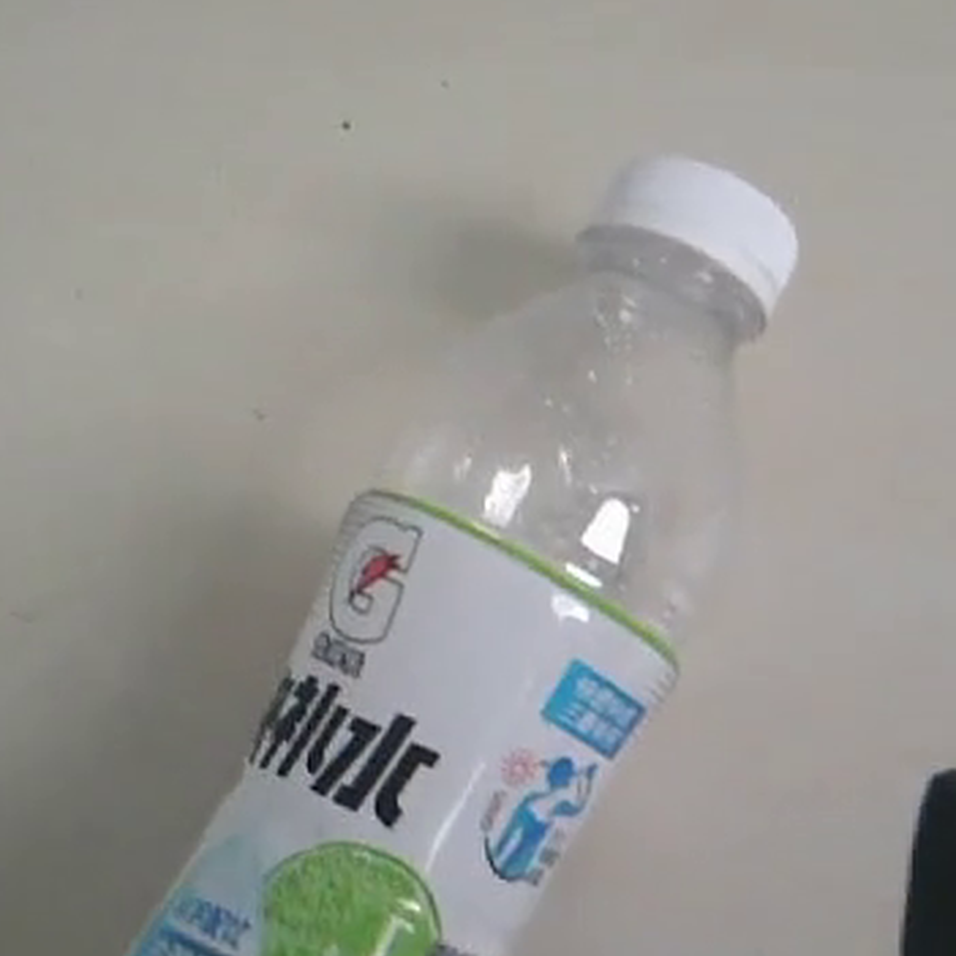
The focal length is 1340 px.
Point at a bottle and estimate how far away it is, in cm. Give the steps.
Position in the image: (483, 655)
Edge pixels: (295, 649), (590, 808)
Apparent span = √((590 − 295)² + (808 − 649)²) = 335 px
Physical span ≈ 6.1 cm
Depth = focal length × physical span / apparent span = 1340 × 6.1 / 335 = 24.4 cm
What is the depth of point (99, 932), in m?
0.305
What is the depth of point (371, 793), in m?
0.228
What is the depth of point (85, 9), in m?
0.401
